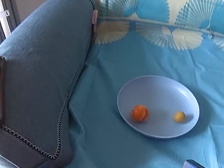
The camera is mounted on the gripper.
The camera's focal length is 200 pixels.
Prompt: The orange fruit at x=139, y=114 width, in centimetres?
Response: 4.3 centimetres

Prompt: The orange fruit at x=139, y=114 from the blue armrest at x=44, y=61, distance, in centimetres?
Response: 23.2 centimetres

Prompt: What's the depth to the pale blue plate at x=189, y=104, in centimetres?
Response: 48.4 centimetres

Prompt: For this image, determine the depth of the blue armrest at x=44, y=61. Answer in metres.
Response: 0.380 metres

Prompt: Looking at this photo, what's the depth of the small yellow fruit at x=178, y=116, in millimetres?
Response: 452 millimetres

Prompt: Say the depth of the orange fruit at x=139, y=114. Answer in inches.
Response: 17.3 inches

